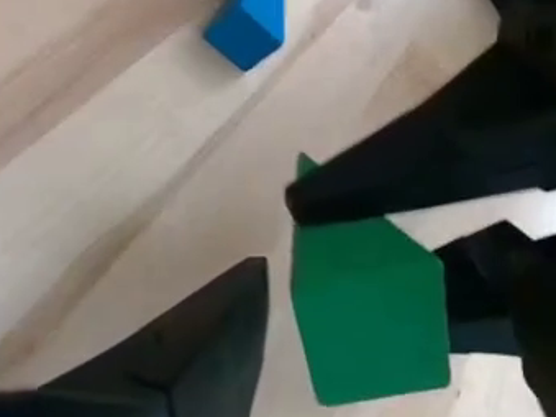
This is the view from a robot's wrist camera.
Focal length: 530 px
Operator: If x increases rightward in the image, is the image x of the green block at 368,296 minus the image x of the blue block at 248,27 negative or positive?
Robot: positive
Operator: Suppose you skip the blue block at 248,27 except when it is nearer the camera than the green block at 368,296. Do you skip the blue block at 248,27?
Robot: yes
Operator: If a line-scan sensor read this frame column by column starting from the right edge, which would it capture first, the blue block at 248,27 or the green block at 368,296?
Robot: the green block
Operator: Compared with the blue block at 248,27, does the green block at 368,296 need the focus ring turned more toward infinity?
Robot: no
